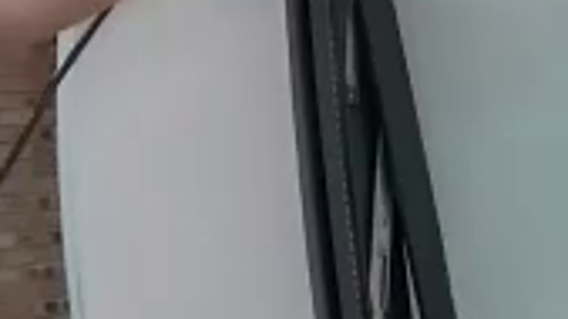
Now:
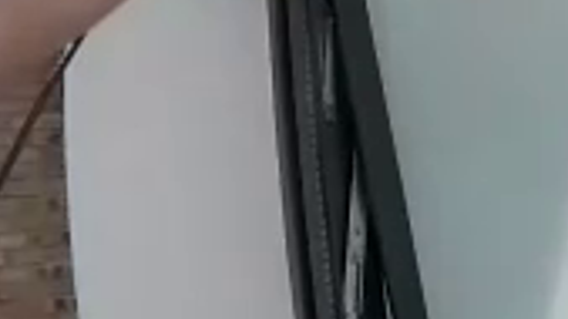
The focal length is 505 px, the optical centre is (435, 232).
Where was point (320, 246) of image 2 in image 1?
[346, 239]
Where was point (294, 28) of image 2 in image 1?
[314, 5]
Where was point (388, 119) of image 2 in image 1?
[414, 102]
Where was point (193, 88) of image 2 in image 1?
[205, 67]
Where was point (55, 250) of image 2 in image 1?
[46, 250]
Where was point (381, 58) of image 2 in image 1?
[406, 38]
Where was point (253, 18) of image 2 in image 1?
out of view
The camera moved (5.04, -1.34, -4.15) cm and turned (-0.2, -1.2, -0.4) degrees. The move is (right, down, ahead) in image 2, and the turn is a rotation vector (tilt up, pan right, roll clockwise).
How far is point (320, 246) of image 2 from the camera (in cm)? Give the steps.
Match in image 1: (346, 239)
Lens distortion: small
Without the rotation = (346, 239) rotated by (0.2, 1.2, 0.4) degrees = (357, 237)
Disparity in x = 357 - 320 = 37 px
Pixels from centre = 357 - 435 = -78 px
Depth = (focal length * move right - pixels from centre * move ahead) / disparity = (505 * 5.04 - (-78) * (-4.15)) / 37 = (2545.2 - 323.7) / 37 = 2221.5 / 37 = 60.0 cm
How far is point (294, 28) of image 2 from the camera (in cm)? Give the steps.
Match in image 1: (314, 5)
Lens distortion: too large to triangulate
Depth by eye ≈ 61.8 cm
